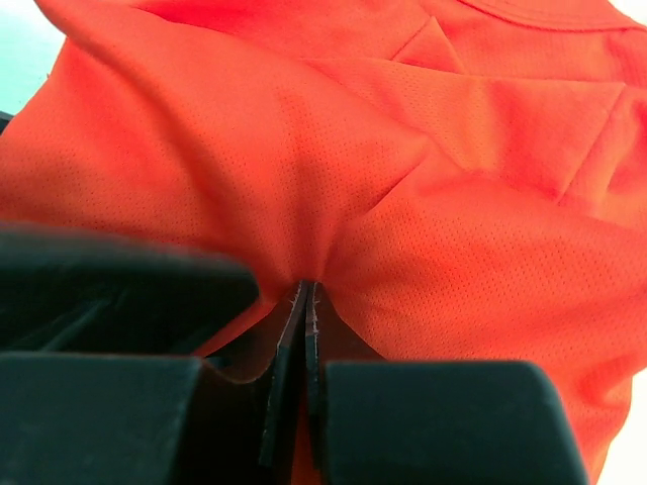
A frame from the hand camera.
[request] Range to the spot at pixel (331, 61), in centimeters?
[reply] Somewhere near 13.6 centimeters.
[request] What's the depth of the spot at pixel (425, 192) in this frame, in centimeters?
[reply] 12.5 centimeters, roughly.
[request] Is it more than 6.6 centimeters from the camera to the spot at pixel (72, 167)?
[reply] yes
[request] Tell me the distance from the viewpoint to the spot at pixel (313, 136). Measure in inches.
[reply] I'd say 4.9 inches.
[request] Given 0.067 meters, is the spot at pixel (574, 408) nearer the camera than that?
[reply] no
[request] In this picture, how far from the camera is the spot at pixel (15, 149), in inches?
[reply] About 4.8 inches.
